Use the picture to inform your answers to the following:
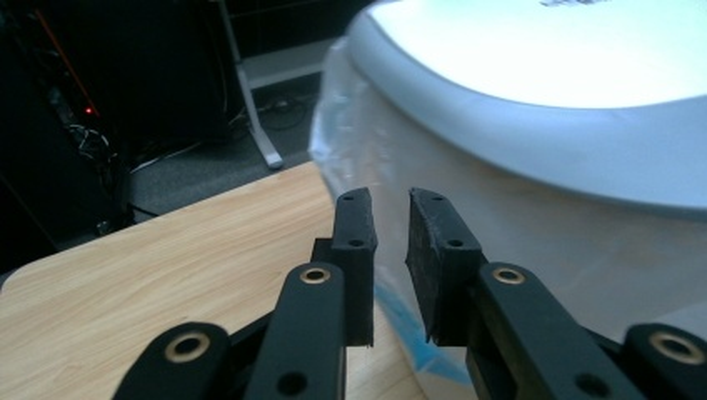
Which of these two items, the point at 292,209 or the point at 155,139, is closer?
the point at 292,209

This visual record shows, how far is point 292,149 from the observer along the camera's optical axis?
176.4 cm

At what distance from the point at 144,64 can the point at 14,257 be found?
0.84m

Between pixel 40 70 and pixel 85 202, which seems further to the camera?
pixel 40 70

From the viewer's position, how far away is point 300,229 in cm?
42.8

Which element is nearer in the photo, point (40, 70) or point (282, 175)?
point (282, 175)

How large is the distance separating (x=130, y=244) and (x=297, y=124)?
1.59m

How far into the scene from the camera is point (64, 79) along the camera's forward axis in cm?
142.3

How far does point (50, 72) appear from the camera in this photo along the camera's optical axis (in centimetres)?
137.4

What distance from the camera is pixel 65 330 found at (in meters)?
0.35

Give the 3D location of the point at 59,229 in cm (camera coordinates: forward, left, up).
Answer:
(116.7, 95.8, -9.3)

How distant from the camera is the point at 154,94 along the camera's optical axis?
1557 mm

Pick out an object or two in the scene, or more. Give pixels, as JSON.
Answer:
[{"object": "liner", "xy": [517, 250]}]

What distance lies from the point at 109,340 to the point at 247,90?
1559mm

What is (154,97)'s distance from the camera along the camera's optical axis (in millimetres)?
1569

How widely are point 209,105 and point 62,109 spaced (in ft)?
1.76

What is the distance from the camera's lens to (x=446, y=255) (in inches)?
2.99

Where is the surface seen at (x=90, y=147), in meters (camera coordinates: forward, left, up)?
(1.390, 1.018, 0.205)
